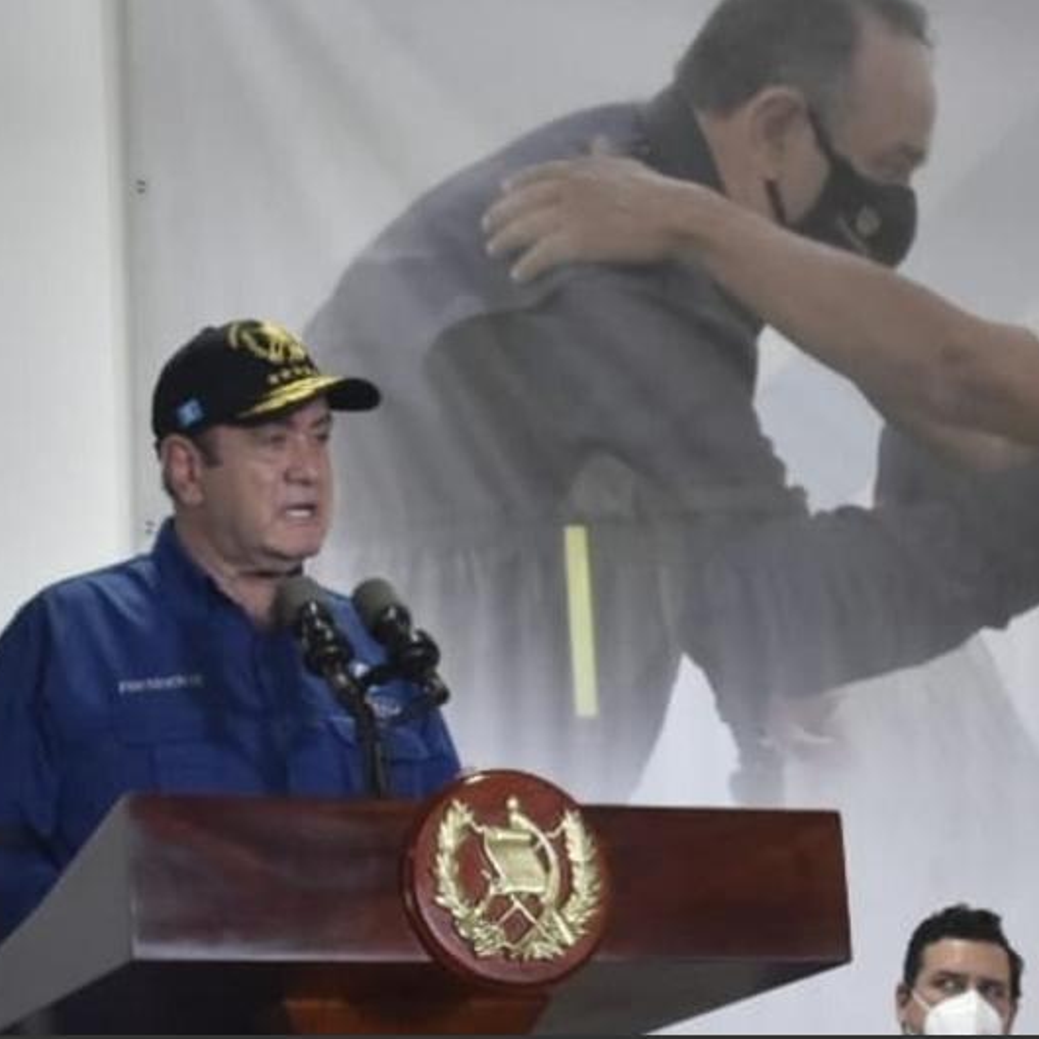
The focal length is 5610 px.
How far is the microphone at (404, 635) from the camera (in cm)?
374.7
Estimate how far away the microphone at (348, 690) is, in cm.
372.3
